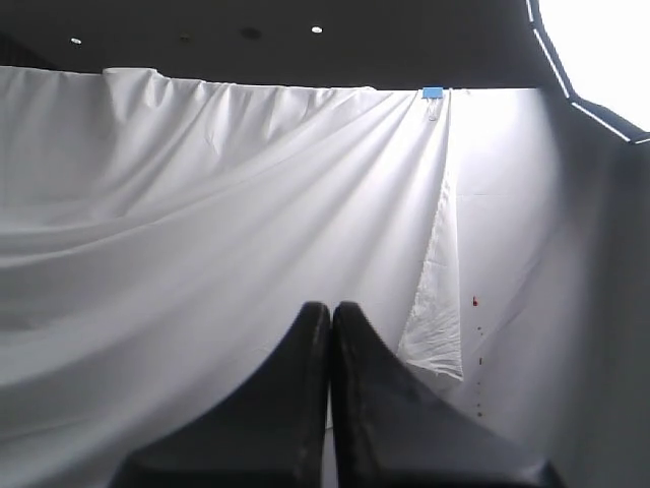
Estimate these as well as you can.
Check which of the spot at pixel 55,97 and the spot at pixel 540,445 is farther from the camera. Answer in a sentence.
=> Checking the spot at pixel 55,97 against the spot at pixel 540,445, the farther from the camera turns out to be the spot at pixel 55,97.
What's the distance from my viewpoint to the spot at pixel 161,64, in metres? Answer in a sentence.
=> The camera is separated from the spot at pixel 161,64 by 4.40 metres.
Checking: how far is the spot at pixel 451,273 from my camera right now, in metres? Answer in a sentence.
=> The spot at pixel 451,273 is at a depth of 1.18 metres.
Find the depth of the spot at pixel 210,242. Use metres. Answer in a sentence.
=> Relative to the camera, the spot at pixel 210,242 sits at a depth of 1.32 metres.
Looking at this photo, what's the depth of the spot at pixel 456,242, in metres? Answer in a sentence.
=> From the viewpoint of this photo, the spot at pixel 456,242 is 1.20 metres away.
How far back from the lens is the spot at pixel 188,317, in metres? Tell me briefly.
=> The depth of the spot at pixel 188,317 is 1.29 metres.
